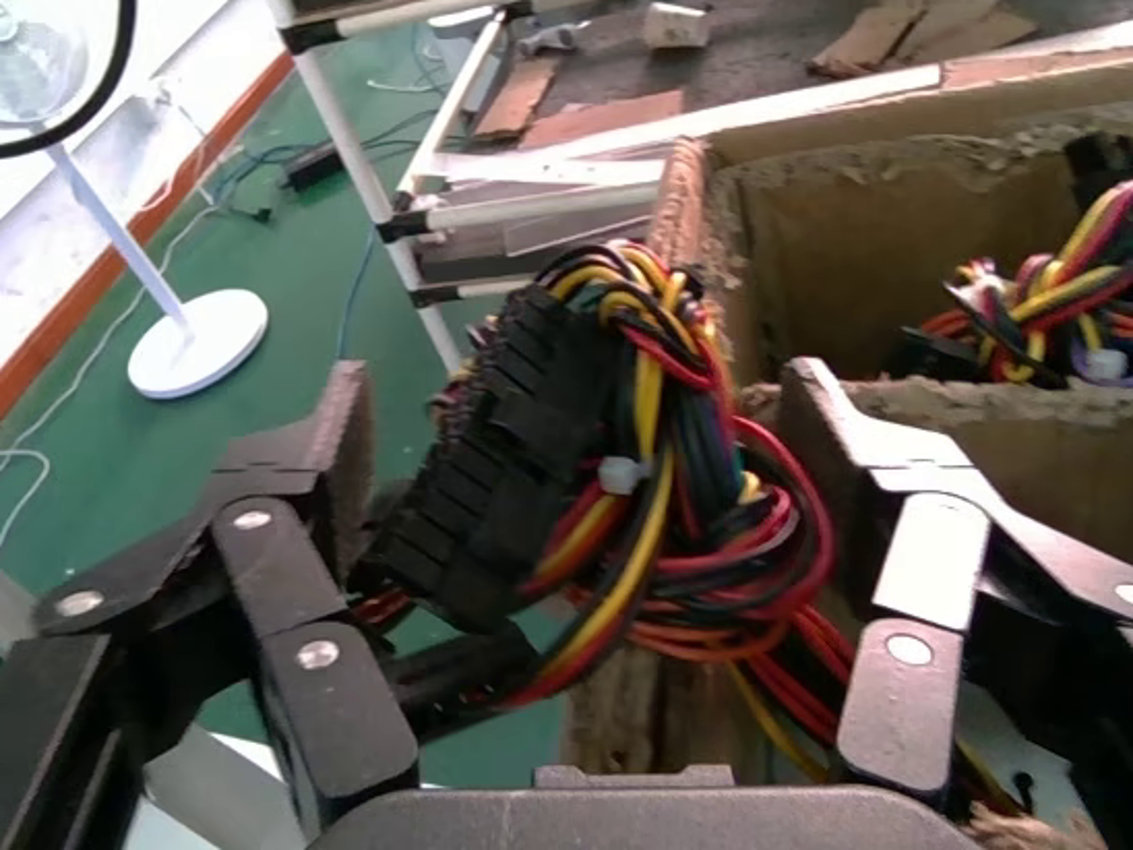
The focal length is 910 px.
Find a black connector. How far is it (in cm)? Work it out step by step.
Position in the image: (480, 509)
Edge pixels: (442, 430), (571, 490)
Size in the image = √((571 − 442)² + (490 − 430)²) = 142 px
Real size ≈ 2.0 cm
Distance from the camera = focal length × real size ÷ size in the image = 910 × 2.0 ÷ 142 = 12.8 cm
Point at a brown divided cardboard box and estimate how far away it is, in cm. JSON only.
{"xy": [828, 209], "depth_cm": 23.6}
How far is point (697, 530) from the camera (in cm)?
13.5
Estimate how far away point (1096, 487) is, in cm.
17.3
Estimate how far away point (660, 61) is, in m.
1.464
